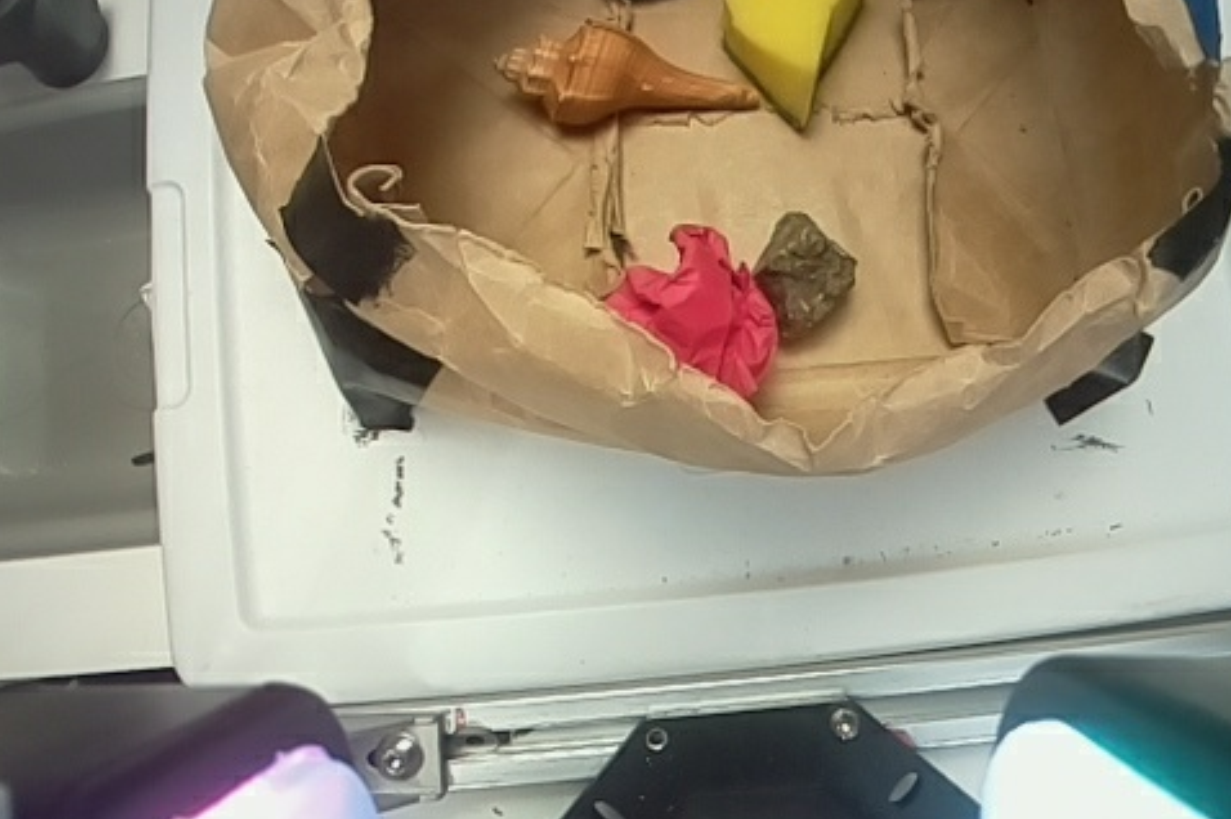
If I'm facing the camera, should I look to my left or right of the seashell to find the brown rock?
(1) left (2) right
(1)
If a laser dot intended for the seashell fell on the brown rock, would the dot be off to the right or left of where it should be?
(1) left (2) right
(2)
